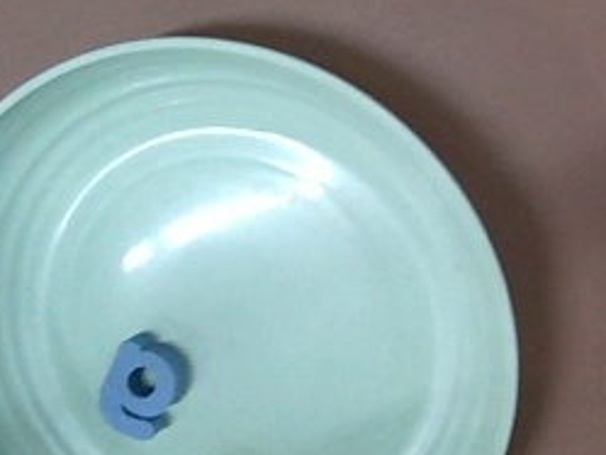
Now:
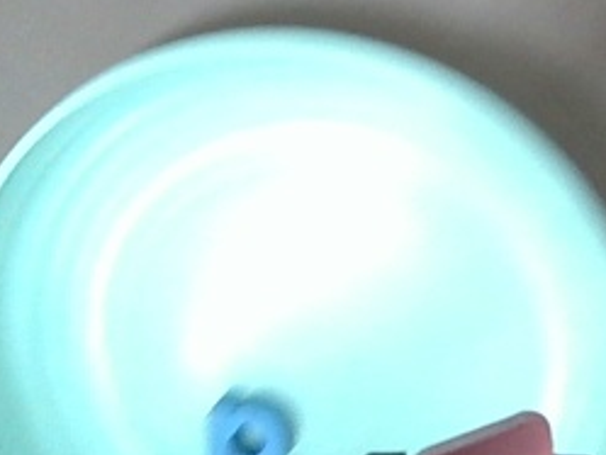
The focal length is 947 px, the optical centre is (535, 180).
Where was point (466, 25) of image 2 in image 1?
[469, 115]
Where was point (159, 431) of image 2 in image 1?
[73, 342]
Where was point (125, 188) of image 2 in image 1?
[134, 132]
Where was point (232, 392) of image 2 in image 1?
[147, 334]
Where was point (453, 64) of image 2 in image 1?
[446, 142]
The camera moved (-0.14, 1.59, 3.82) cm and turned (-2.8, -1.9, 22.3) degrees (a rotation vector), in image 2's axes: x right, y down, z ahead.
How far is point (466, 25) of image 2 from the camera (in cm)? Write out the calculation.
Match in image 1: (469, 115)
Lens distortion: small
Corrected for the turn = (469, 115) rotated by (2.8, 1.9, -22.3) degrees = (471, 94)
Disparity in y = 94 - 25 = 69 px
Pixels from centre = 94 - 180 = -86 px
Depth = (focal length × move down - pixels from centre × move ahead) / disparity = (947 × 1.59 - (-86) × 3.82) / 69 = (1505.73 - (-328.52)) / 69 = 1834.25 / 69 = 26.6 cm
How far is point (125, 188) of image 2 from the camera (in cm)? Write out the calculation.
Match in image 1: (134, 132)
Lens distortion: small
Corrected for the turn = (134, 132) rotated by (2.8, 1.9, -22.3) degrees = (173, 236)
Disparity in x = 173 - 125 = 48 px
Pixels from centre = 173 - 535 = -362 px
Depth = (focal length × move right - pixels from centre × move ahead) / disparity = (947 × (-0.14) - (-362) × 3.82) / 48 = (-132.58 - (-1382.84)) / 48 = 1250.26 / 48 = 26.0 cm
